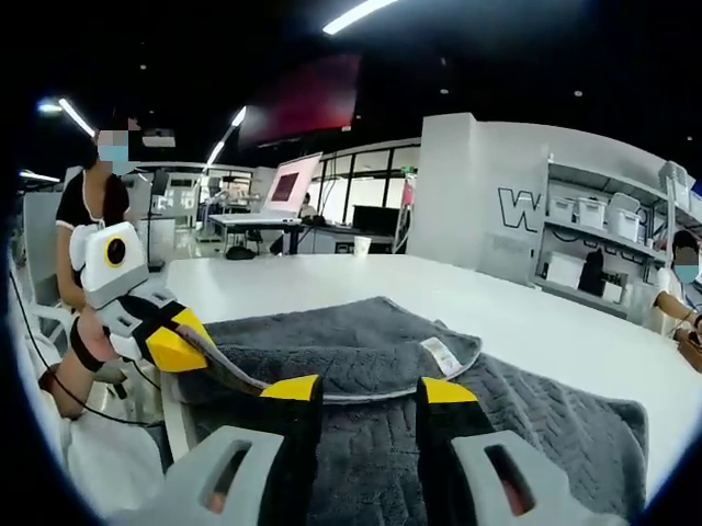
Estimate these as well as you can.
Prompt: is pixel (x=511, y=134) nearer to camera compared to pixel (x=274, y=421)
(yes/no)
Response: no

Prompt: Say how much deeper pixel (x=475, y=249) sits than pixel (x=235, y=275). Use metres.
Response: ~1.92 m

Prompt: What's the range from the camera to pixel (x=285, y=121) (metres)?
Response: ~0.66 m

Prompt: What depth would a depth sensor at the camera report for pixel (x=529, y=157) (metres)?
Response: ~1.94 m

Prompt: distance camera pixel (x=512, y=191)
Use metres.
Response: ~2.17 m

